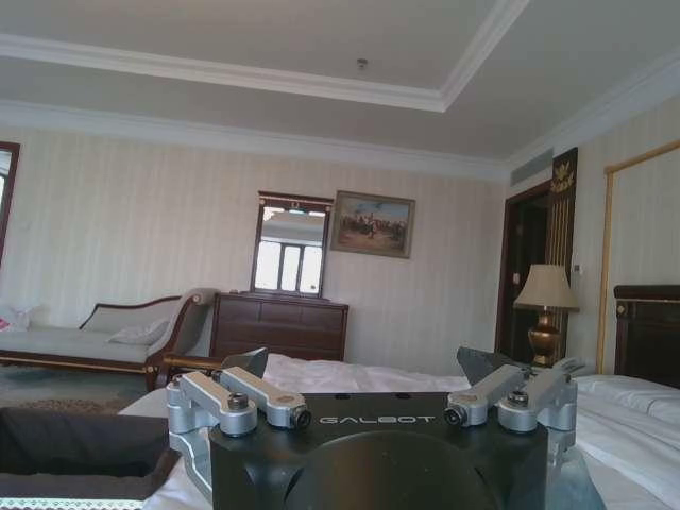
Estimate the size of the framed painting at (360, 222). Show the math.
True size ~ 80.2 cm
Opposite edges: (333, 219), (411, 229)
Size in the image = sqrt((411 - 333)**2 + (229 - 219)**2) = 79 px
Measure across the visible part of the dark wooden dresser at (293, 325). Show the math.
True size ~ 114.7 cm
Opposite edges: (213, 324), (346, 327)
Size in the image = sqrt((346 - 213)**2 + (327 - 324)**2) = 133 px
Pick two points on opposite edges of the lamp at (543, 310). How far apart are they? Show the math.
True size ~ 58.7 cm
Opposite edges: (529, 342), (563, 267)
Size in the image = sqrt((563 - 529)**2 + (342 - 267)**2) = 82 px
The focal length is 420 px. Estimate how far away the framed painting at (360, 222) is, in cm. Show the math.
Distance from the camera = focal length * true size / size in the image = 420 * 80.2 / 79 = 426.4 cm
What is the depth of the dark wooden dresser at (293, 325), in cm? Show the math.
Distance from the camera = focal length * true size / size in the image = 420 * 114.7 / 133 = 362.2 cm
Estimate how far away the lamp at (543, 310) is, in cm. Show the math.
Distance from the camera = focal length * true size / size in the image = 420 * 58.7 / 82 = 300.7 cm
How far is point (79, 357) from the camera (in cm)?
325.1
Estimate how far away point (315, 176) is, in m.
4.244
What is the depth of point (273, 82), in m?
3.238
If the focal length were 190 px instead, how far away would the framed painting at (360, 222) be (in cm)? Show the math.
Distance from the camera = focal length * true size / size in the image = 190 * 80.2 / 79 = 192.9 cm
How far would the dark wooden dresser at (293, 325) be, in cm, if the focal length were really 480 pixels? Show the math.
Distance from the camera = focal length * true size / size in the image = 480 * 114.7 / 133 = 414.0 cm
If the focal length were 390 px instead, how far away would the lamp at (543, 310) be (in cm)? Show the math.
Distance from the camera = focal length * true size / size in the image = 390 * 58.7 / 82 = 279.2 cm
